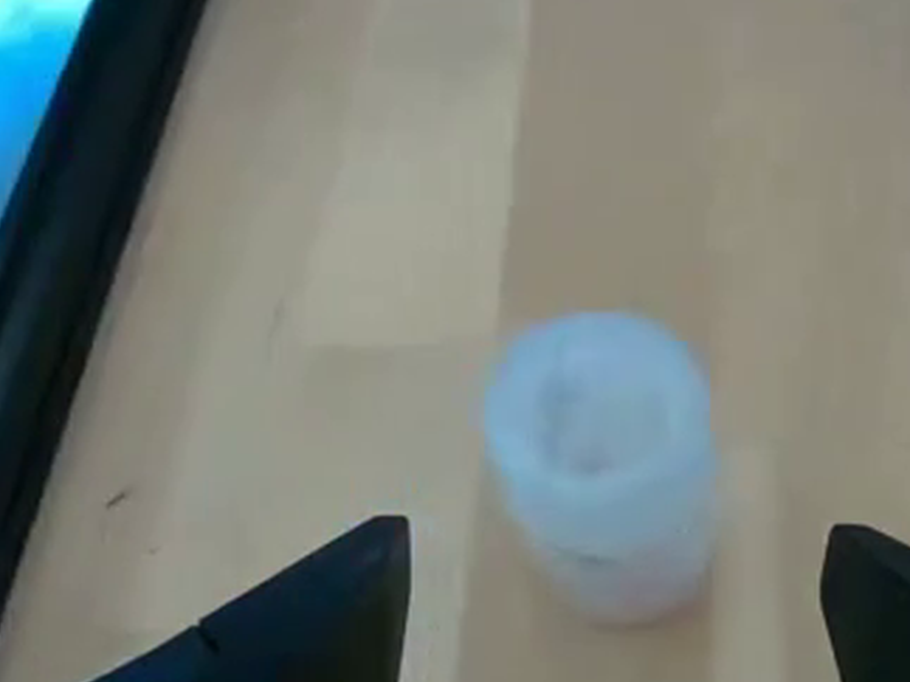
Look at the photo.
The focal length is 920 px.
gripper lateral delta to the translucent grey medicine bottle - left 0.2 cm
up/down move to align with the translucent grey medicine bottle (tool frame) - up 0.6 cm
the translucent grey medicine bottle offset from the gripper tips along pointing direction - 1.7 cm
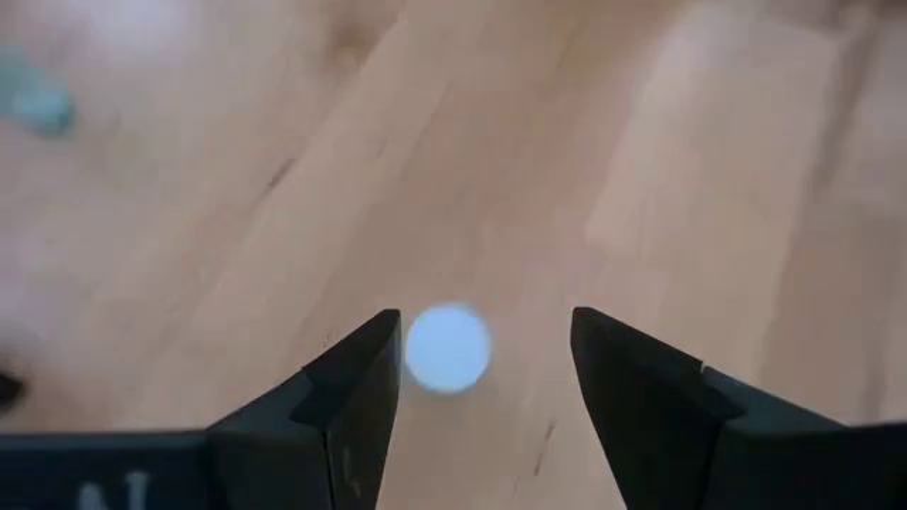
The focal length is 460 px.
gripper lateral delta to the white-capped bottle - left 1.2 cm
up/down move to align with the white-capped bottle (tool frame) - down 2.2 cm
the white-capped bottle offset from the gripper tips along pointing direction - 2.8 cm
